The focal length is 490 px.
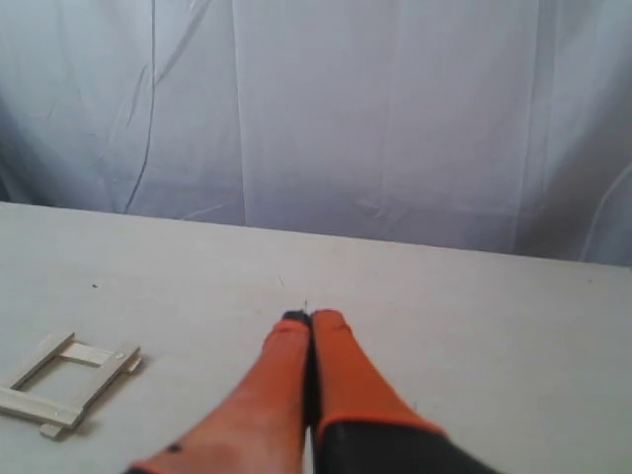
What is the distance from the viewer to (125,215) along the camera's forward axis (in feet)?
2.603

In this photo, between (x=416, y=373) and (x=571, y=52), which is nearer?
(x=416, y=373)

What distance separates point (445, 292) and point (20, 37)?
775 mm

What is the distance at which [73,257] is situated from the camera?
2.213 feet

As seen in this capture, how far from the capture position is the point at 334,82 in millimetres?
748

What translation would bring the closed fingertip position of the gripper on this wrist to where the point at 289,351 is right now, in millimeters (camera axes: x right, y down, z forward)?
(-4, -6, -26)

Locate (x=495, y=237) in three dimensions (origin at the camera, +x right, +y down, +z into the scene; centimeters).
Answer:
(30.6, 3.7, 82.8)

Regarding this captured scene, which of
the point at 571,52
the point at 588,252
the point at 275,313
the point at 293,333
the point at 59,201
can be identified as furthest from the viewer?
the point at 59,201

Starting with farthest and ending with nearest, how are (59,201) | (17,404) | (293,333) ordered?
(59,201) → (17,404) → (293,333)

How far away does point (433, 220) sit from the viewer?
2.712ft

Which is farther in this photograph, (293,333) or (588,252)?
(588,252)

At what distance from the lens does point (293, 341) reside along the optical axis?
0.321ft

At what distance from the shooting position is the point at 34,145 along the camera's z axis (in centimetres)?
90.6

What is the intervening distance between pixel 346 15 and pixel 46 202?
68.5cm

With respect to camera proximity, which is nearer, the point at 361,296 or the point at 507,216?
the point at 361,296

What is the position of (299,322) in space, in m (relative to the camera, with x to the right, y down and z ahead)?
(-0.003, 0.024, 0.108)

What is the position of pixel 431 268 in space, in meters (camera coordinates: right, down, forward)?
(0.163, 0.073, 0.681)

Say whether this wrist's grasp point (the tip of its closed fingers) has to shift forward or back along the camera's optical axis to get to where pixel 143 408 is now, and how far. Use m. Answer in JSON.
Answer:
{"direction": "forward", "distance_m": 0.323}

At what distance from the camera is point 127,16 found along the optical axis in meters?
0.753

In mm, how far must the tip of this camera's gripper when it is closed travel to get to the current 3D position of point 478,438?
374

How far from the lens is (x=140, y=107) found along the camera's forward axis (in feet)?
2.711

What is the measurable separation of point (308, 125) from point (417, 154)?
0.592 feet

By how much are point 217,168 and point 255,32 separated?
241mm

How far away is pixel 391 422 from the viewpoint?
0.072 meters

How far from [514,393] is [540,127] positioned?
0.426m

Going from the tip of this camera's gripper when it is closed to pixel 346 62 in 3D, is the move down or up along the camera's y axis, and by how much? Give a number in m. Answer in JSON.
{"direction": "up", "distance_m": 0.261}

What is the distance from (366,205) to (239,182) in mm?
228
